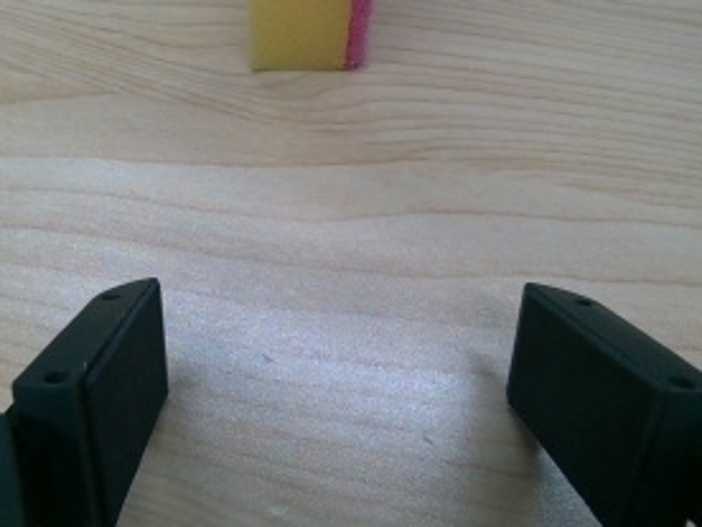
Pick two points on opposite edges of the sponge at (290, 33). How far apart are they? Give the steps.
Physical span ≈ 2.9 cm
Opposite edges: (250, 33), (364, 33)
Apparent span = 364 - 250 = 114 px
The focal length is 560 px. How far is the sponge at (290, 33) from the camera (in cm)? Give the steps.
Depth = focal length × physical span / apparent span = 560 × 2.9 / 114 = 14.2 cm
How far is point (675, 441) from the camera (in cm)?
6.4
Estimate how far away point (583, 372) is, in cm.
7.5
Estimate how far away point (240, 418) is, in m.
0.104
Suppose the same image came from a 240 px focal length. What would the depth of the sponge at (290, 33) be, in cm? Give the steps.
Depth = focal length × physical span / apparent span = 240 × 2.9 / 114 = 6.1 cm
